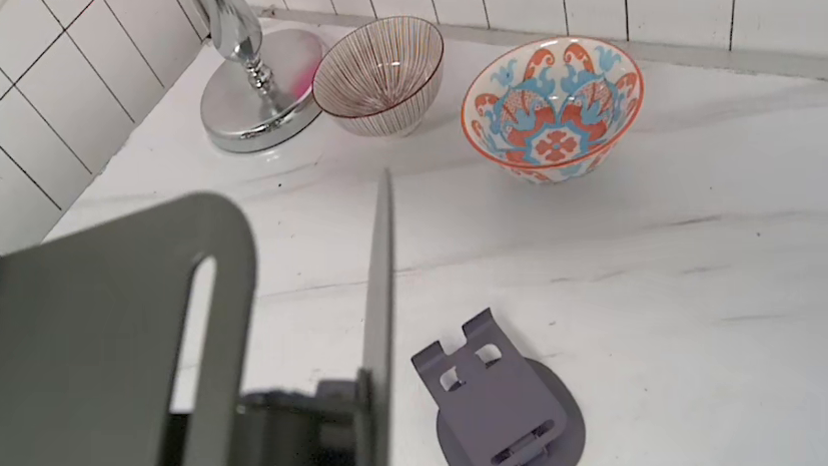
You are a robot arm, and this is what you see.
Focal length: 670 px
Could a parallel gripper set to 30 centimetres close around the blue-and-orange bowl located at (550, 124)? Write 1 for yes and 0 for no.
1

What is the depth value of the striped bowl located at (379, 75)? Round it. Write numbers in words.
Fifty-nine centimetres

Give the depth of the blue-and-orange bowl located at (550, 124) relative to the camera. Round it. Write numbers in words.
Fifty centimetres

